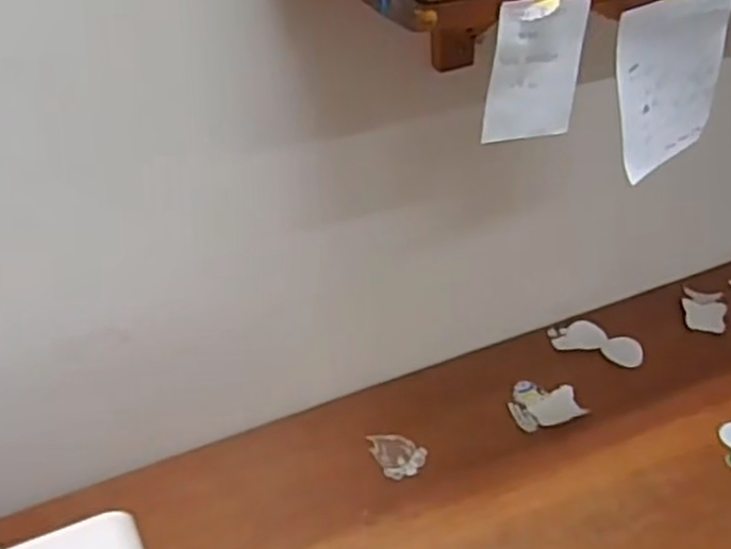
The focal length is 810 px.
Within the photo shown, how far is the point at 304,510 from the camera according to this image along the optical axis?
102.4 centimetres

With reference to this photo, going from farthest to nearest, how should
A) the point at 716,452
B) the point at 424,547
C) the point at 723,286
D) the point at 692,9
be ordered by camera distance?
the point at 723,286 > the point at 716,452 > the point at 424,547 > the point at 692,9

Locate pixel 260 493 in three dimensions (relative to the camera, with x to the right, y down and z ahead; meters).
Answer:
(-0.136, 0.283, 1.056)

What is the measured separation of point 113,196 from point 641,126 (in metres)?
0.600

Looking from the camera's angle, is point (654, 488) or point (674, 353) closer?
point (654, 488)

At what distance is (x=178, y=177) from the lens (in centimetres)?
99.6

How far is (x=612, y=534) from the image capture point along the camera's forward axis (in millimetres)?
965

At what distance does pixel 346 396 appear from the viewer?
4.019ft

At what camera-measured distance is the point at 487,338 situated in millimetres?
1262

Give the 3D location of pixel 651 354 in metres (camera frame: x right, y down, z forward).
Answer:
(0.439, 0.123, 1.216)

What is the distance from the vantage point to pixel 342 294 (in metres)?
1.155

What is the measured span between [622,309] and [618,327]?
46 millimetres

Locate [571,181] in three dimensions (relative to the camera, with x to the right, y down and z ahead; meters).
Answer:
(0.317, -0.143, 1.235)

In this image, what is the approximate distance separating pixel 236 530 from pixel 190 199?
1.346 ft

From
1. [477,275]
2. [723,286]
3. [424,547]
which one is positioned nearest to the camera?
[424,547]

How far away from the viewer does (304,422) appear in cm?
118.5

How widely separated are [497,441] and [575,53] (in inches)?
24.82

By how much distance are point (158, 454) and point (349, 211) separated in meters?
0.430

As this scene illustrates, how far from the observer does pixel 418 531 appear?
3.205ft

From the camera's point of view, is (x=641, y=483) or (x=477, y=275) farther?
(x=477, y=275)

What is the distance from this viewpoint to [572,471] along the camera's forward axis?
1.048 metres

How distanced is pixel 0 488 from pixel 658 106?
0.966m

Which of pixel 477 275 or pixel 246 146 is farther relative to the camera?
pixel 477 275
